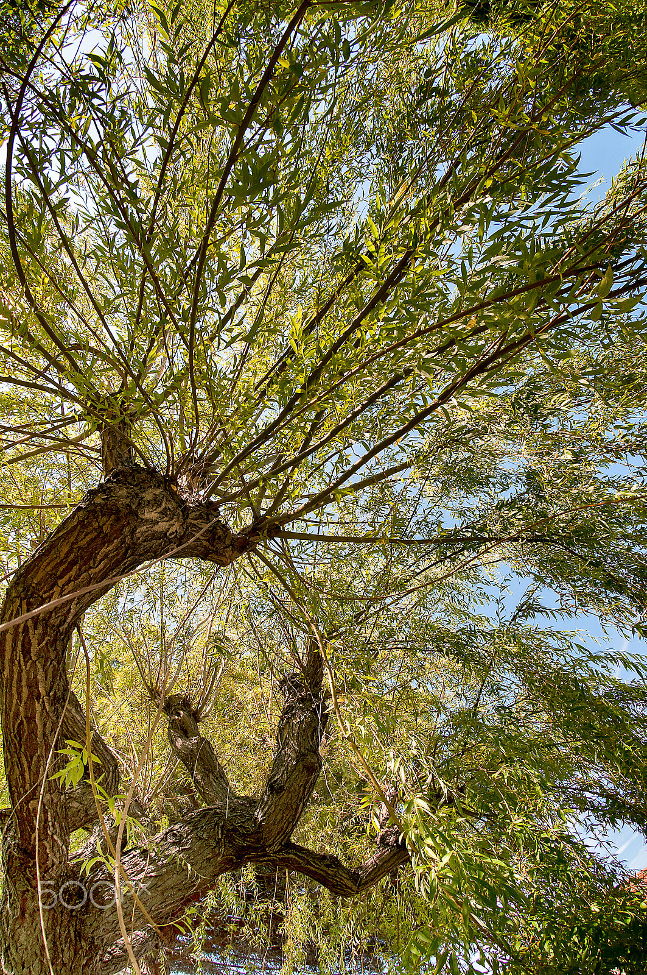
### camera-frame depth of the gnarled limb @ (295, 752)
About 1.85 m

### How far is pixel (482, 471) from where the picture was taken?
About 1.92 m

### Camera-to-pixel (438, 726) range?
About 1.87 m

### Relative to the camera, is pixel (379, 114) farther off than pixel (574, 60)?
Yes

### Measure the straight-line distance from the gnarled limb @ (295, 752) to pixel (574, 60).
About 1.79 m

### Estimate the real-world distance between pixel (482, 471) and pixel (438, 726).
About 0.80 m

